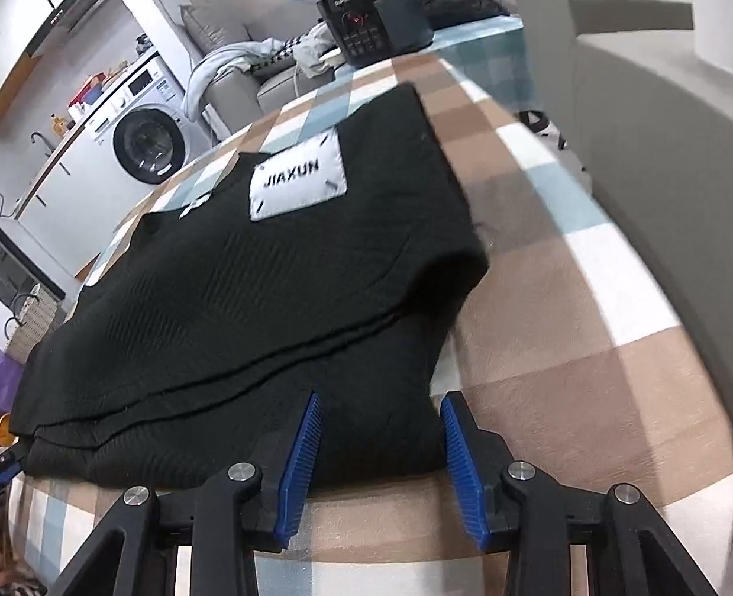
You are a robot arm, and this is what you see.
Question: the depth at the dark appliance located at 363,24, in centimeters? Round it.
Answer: Its depth is about 76 cm.

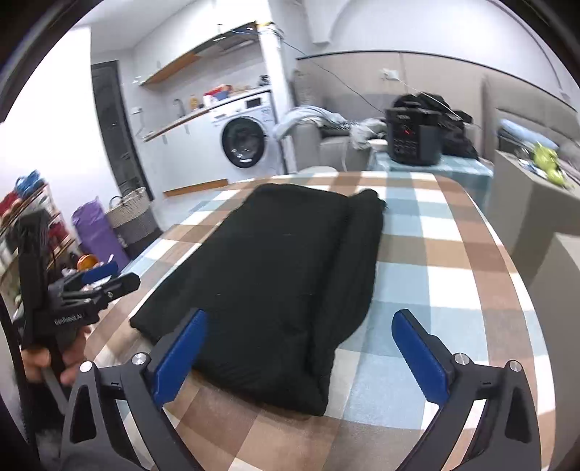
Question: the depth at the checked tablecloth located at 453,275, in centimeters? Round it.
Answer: Its depth is about 22 cm.

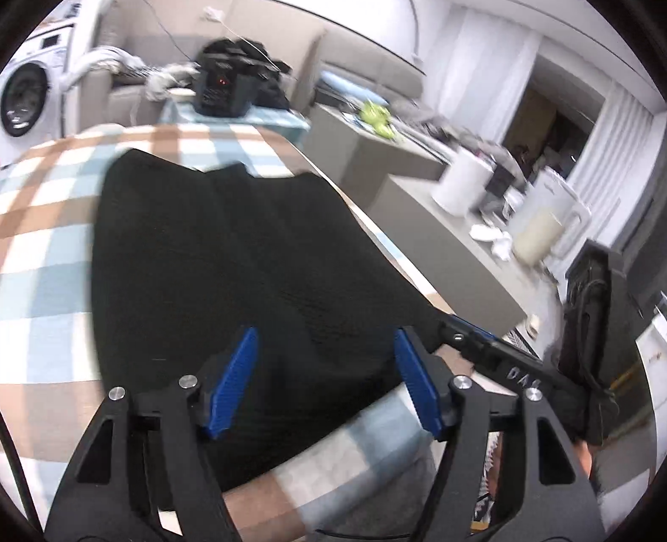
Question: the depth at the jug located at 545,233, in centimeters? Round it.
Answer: Its depth is about 50 cm.

